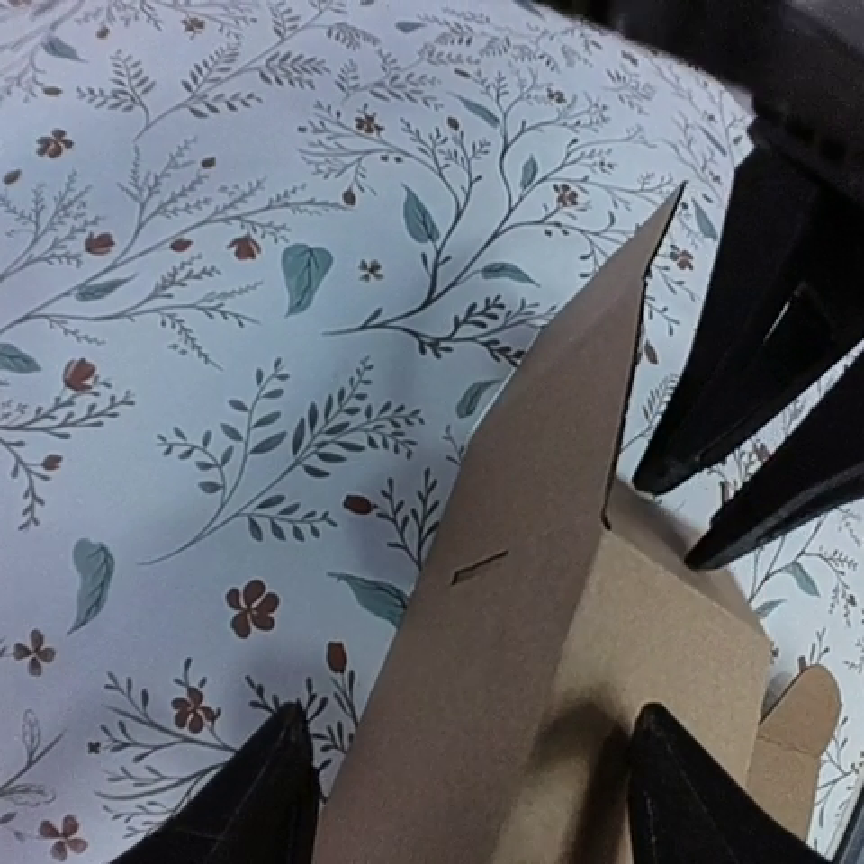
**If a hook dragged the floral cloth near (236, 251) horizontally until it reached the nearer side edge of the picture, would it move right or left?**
Left

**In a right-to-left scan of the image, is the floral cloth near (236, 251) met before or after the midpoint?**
After

